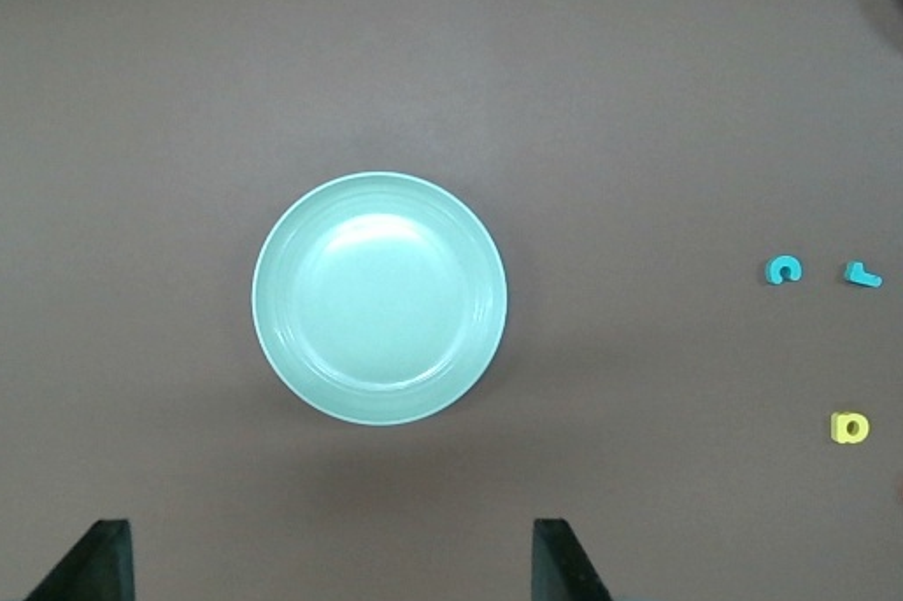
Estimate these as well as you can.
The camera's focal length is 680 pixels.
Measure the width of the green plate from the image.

19.7cm.

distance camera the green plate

54.4cm.

